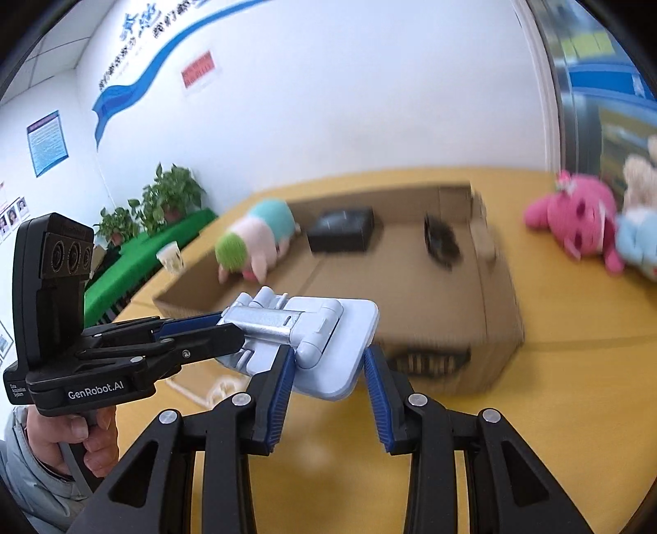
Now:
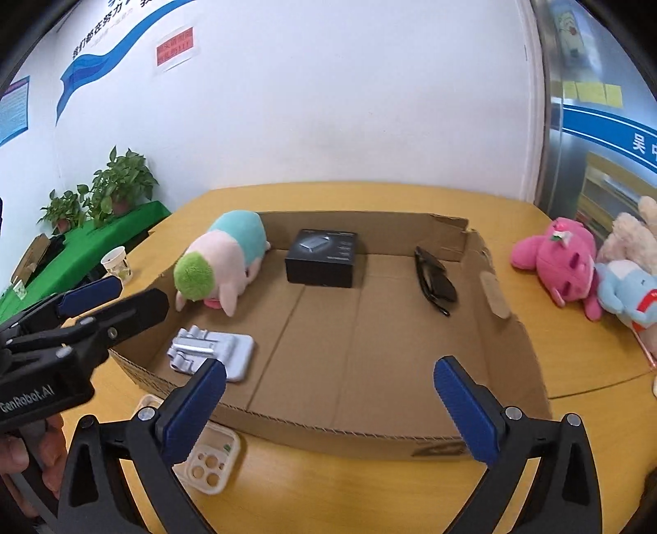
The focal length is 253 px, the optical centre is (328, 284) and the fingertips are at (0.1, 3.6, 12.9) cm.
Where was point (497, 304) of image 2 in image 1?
[482, 249]
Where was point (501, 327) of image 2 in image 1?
[490, 272]
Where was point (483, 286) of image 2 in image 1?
[473, 236]
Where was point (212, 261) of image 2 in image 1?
[245, 238]
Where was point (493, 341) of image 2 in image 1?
[488, 288]
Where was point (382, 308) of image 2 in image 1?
[389, 268]
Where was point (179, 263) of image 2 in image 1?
[218, 241]
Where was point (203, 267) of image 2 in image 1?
[237, 242]
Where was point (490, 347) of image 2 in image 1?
[487, 295]
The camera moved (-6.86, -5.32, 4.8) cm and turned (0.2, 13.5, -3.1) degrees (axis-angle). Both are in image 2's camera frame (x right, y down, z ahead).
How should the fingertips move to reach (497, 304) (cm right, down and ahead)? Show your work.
Same point in image 1: (482, 249)
Lens distortion: too large to triangulate
Estimated depth ≈ 22.9 cm
Right of the camera ≈ 18.3 cm
Down from the camera ≈ 2.2 cm
Offset = (right, down, depth) - fingertips = (18.3, 2.2, 22.9) - (0.1, 3.6, 12.9) = (18.2, -1.4, 10.0) cm
If I closed now, would that point be between the fingertips? no
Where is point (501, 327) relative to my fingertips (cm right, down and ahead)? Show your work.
Same point in image 1: (490, 272)
Lens distortion: too large to triangulate
Estimated depth ≈ 23.1 cm
Right of the camera ≈ 19.3 cm
Down from the camera ≈ 4.8 cm
Offset = (right, down, depth) - fingertips = (19.3, 4.8, 23.1) - (0.1, 3.6, 12.9) = (19.2, 1.2, 10.2) cm
If I closed now, would that point be between the fingertips? no
